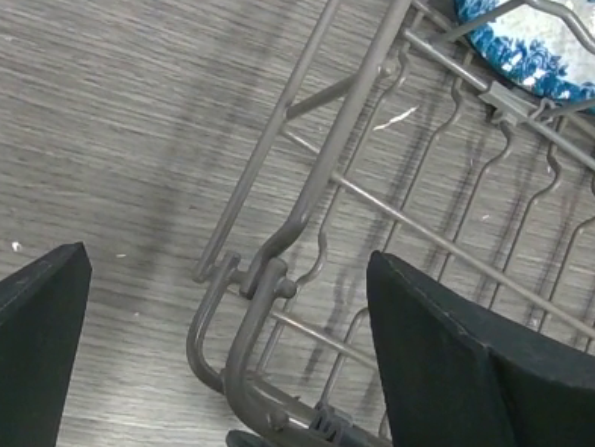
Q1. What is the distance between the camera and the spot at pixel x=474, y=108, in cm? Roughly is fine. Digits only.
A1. 27

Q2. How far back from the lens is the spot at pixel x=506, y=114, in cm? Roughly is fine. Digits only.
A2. 27

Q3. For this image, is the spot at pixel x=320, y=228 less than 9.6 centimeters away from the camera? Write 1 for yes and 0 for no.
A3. 0

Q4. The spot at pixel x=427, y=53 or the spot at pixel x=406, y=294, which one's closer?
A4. spot at pixel x=406, y=294

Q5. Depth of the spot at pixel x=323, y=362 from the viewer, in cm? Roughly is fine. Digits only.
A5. 24

